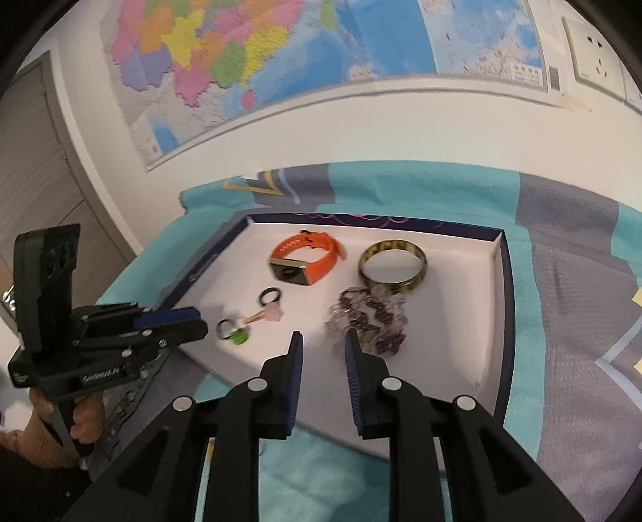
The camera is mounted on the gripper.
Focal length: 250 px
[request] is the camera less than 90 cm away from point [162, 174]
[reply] Yes.
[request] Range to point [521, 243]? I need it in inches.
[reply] I'd estimate 7.0 in.
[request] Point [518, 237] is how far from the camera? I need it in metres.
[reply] 0.183 m from the camera.
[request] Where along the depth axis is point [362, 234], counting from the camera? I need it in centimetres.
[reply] That's 24.5 cm.
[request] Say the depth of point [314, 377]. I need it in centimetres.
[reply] Depth: 16.3 cm.
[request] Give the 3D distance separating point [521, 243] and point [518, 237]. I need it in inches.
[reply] About 0.4 in, straight-line.
